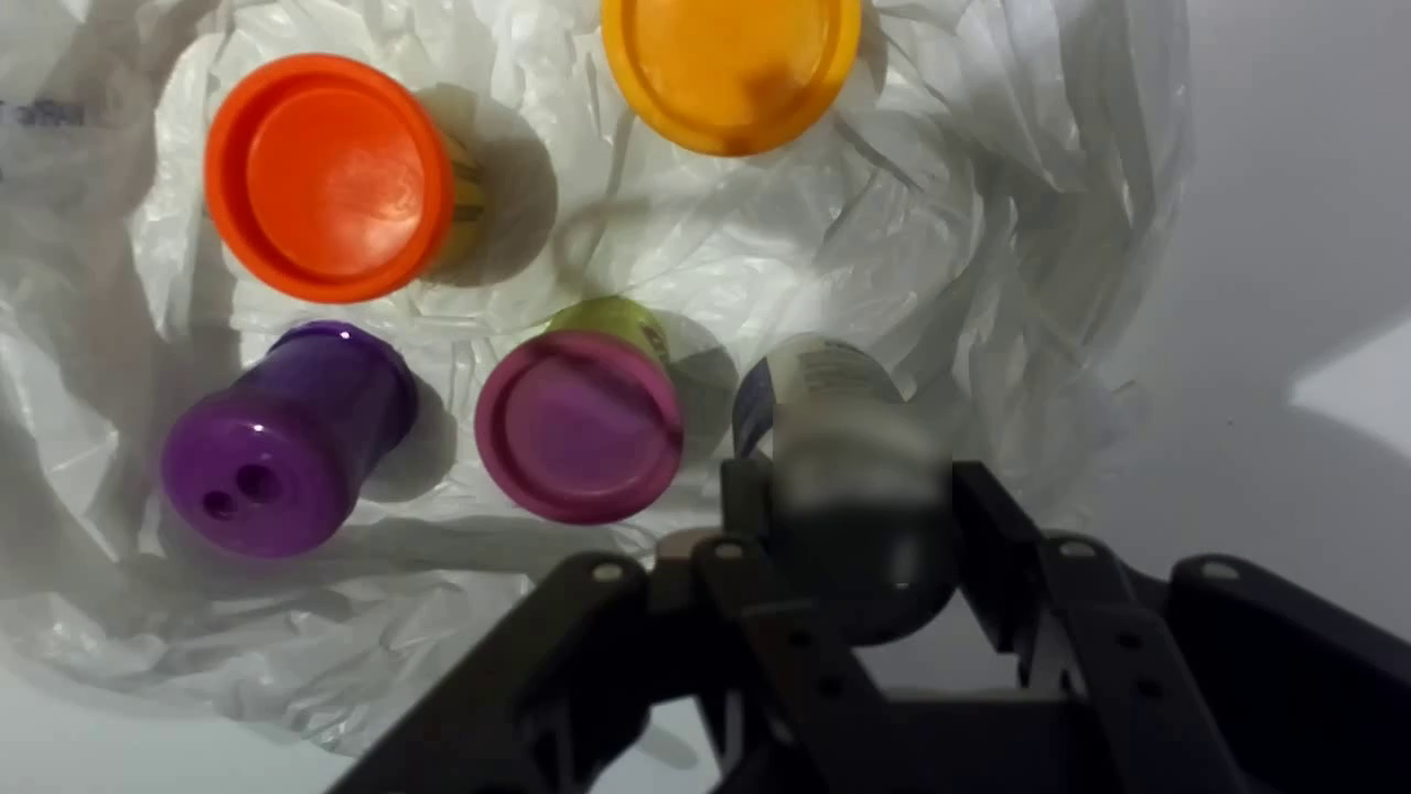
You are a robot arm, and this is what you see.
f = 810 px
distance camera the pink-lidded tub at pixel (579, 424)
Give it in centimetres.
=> Around 19.9 centimetres.
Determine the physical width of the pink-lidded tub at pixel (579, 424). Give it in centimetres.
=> I'd put it at 5.0 centimetres.
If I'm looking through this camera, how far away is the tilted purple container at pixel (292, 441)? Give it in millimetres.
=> Somewhere near 195 millimetres.
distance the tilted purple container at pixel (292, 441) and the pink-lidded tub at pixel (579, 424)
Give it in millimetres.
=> Looks like 69 millimetres.
